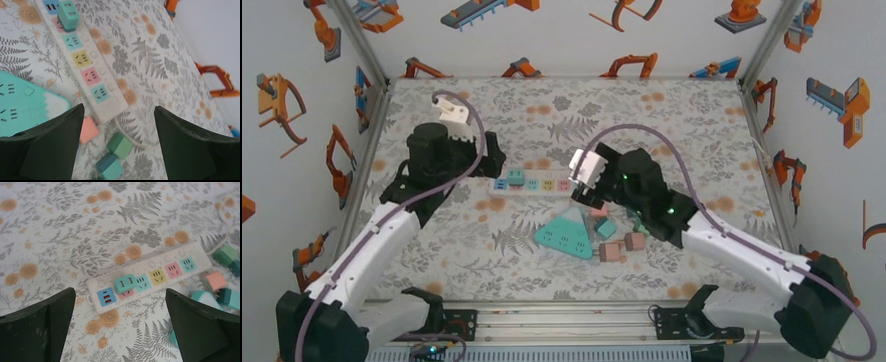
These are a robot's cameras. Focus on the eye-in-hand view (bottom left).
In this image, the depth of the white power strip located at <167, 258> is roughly three hundred fifty-four millimetres.
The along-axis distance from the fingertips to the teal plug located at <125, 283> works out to eighty-four millimetres.
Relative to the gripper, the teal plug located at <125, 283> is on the right.
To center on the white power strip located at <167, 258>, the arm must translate right.
